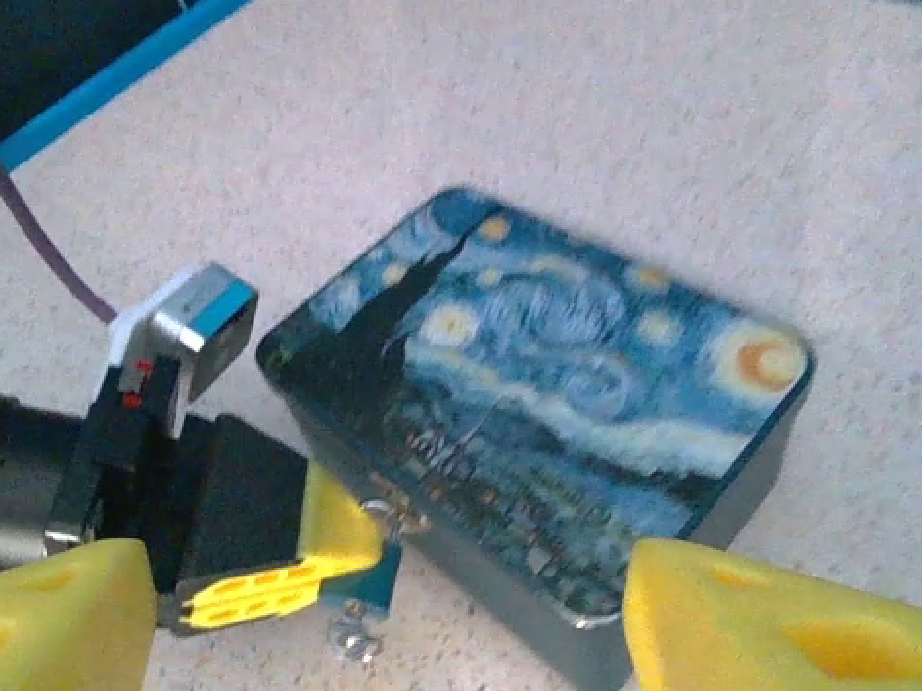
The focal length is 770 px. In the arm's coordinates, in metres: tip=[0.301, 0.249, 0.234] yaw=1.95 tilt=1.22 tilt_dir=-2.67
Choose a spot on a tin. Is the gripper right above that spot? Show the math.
Tin: pixel (570, 384)
Going straight down, the gripper lands: below the picture
Offset right in the picture ~ 0.031 m
Offset up in the picture ~ 0.124 m
Picture right, in the arm's axes = (cos(yaw), sin(yaw)) = (cos(1.95), sin(1.95)) = (-0.370, 0.929)
Picture up, in the arm's axes = (-sin(yaw), cos(yaw)) = (-0.929, -0.370)
Move = offset right * picture right + offset up * picture up = 0.031 * (-0.370, 0.929) + 0.124 * (-0.929, -0.370) = (-0.127, -0.017) m
New position = tip + move = (0.301, 0.249) + (-0.127, -0.017) = (0.174, 0.232) m
Distance to move = sqrt((-0.127)**2 + (-0.017)**2) = 0.128 m
Lined up (within 0.02 m)? 0.128 >= 0.02, so no
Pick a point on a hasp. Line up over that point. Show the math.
Hasp: pixel (384, 517)
Going straight down, the gripper lands: below the picture
Offset right in the picture ~ -0.041 m
Offset up in the picture ~ 0.091 m
Picture right, in the arm's axes = (cos(yaw), sin(yaw)) = (cos(1.95), sin(1.95)) = (-0.370, 0.929)
Picture up, in the arm's axes = (-sin(yaw), cos(yaw)) = (-0.929, -0.370)
Move = offset right * picture right + offset up * picture up = -0.041 * (-0.370, 0.929) + 0.091 * (-0.929, -0.370) = (-0.069, -0.072) m
New position = tip + move = (0.301, 0.249) + (-0.069, -0.072) = (0.232, 0.177) m
Distance to move = sqrt((-0.069)**2 + (-0.072)**2) = 0.100 m
Lined up already (within 0.02 m)? 0.100 >= 0.02, so no
